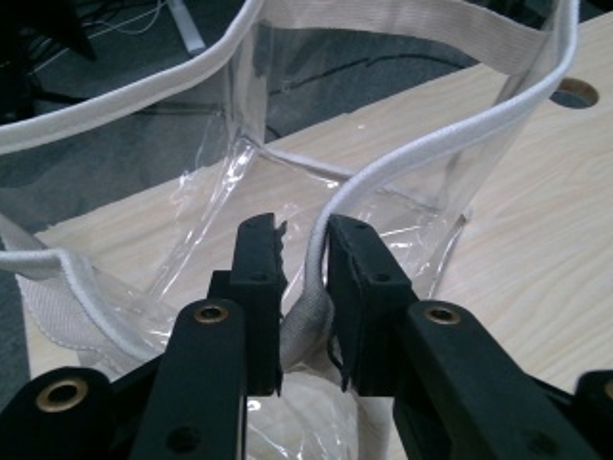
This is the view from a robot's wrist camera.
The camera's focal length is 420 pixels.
Input: Out of point (64, 351) and point (598, 154), which is closer in? Tell me briefly.
Output: Should be point (64, 351).
Input: Out of point (234, 290) and point (274, 426), which is closer in? Tell me briefly.
Output: Should be point (234, 290).
Input: Tell me the distance between point (274, 426) and point (546, 284). Use mm. Tell me briefly.
Output: About 224 millimeters.
Input: Range to point (560, 227) (mm)? Tell me briefly.
Output: 354 millimeters or so.
Input: distance from camera to point (192, 271) (mm)? Tell me briefly.
Output: It's roughly 335 millimeters from the lens.
Input: Need depth of point (546, 284) from the camera. Use mm. Tell me briefly.
Output: The depth is 325 millimeters.
Input: Tell me the distance between point (598, 154) and point (234, 290). Use mm. Tell me briefly.
Output: They're about 430 millimeters apart.
